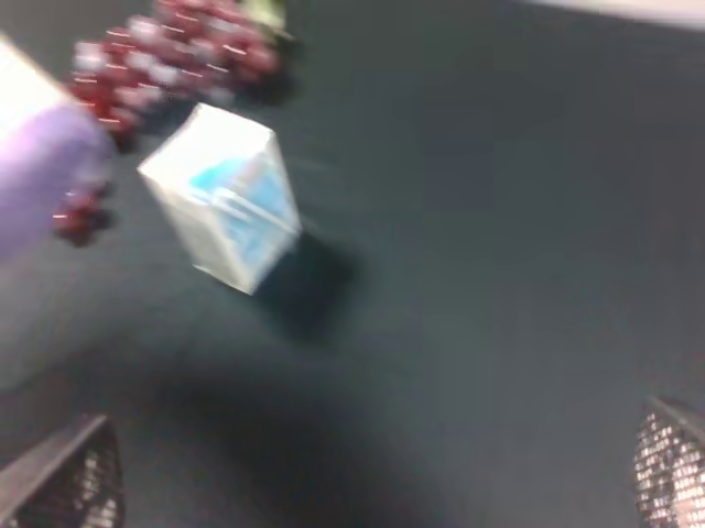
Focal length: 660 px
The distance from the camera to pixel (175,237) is 47 cm.
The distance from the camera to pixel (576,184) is 47 cm.
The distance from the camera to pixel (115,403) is 41 cm.
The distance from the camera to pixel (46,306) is 45 cm.
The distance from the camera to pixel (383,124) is 51 cm.
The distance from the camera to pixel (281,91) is 53 cm.
